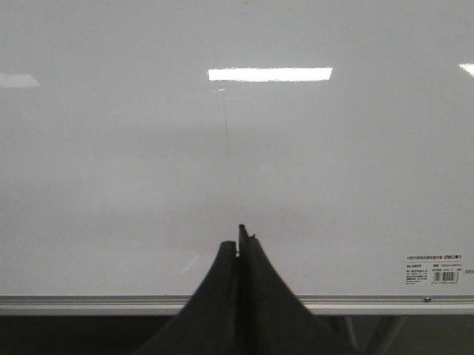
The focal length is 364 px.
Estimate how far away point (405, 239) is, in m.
0.310
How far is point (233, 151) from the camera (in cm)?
30.0
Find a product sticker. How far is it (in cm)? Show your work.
Pixel: (433, 270)
Edges: (405, 269), (463, 269)
Apparent size = 463 - 405 = 58 px
Physical size ~ 4.8 cm
Depth = focal length * physical size / apparent size = 364 * 4.8 / 58 = 30.1 cm
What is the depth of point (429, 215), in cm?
30.5
